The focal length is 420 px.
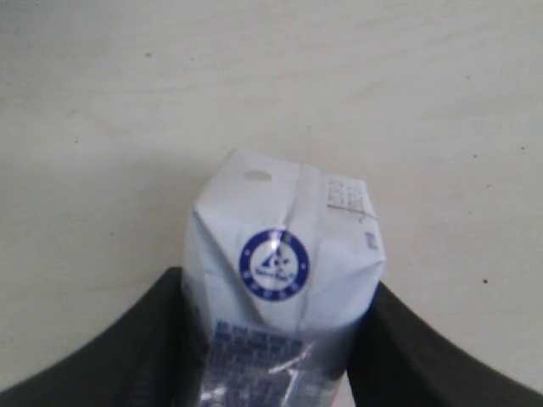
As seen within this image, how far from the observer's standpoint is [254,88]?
0.139 meters

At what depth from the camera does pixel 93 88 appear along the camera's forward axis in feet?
0.500

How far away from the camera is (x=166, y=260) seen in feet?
0.546

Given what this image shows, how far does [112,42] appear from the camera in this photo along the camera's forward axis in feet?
0.478

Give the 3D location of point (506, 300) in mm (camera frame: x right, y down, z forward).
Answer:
(79, 38, 141)

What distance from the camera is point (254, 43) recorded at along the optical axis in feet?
0.444

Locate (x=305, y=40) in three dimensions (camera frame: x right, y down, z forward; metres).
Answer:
(0.011, -0.045, 0.132)

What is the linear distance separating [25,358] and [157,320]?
15.4cm

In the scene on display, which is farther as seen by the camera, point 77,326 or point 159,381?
point 77,326

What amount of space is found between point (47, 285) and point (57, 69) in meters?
0.092

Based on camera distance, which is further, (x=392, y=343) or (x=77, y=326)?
(x=77, y=326)

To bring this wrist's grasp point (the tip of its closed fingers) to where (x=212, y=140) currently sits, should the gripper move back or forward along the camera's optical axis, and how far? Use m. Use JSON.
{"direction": "forward", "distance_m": 0.028}

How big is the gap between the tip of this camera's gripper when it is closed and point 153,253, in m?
0.066

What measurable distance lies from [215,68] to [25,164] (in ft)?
0.293

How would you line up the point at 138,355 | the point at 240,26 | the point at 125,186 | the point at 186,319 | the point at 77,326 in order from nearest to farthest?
the point at 138,355 < the point at 186,319 < the point at 240,26 < the point at 125,186 < the point at 77,326

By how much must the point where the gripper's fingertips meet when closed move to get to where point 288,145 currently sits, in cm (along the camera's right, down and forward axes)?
(0.7, -4.5, 2.2)

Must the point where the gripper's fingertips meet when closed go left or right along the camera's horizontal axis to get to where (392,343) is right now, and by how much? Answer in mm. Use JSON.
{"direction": "right", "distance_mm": 24}

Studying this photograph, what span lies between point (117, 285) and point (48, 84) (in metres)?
0.083

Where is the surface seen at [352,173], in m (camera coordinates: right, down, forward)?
(0.028, -0.004, 0.140)

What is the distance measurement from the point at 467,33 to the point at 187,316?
10.9cm

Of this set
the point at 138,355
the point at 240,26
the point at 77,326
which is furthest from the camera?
the point at 77,326

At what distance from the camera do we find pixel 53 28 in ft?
0.489

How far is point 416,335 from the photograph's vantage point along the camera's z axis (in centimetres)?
8.2

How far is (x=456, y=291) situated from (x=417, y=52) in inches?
3.16

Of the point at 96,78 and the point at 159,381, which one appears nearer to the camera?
the point at 159,381

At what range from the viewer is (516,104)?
12.4 cm

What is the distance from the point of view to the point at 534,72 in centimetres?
12.0
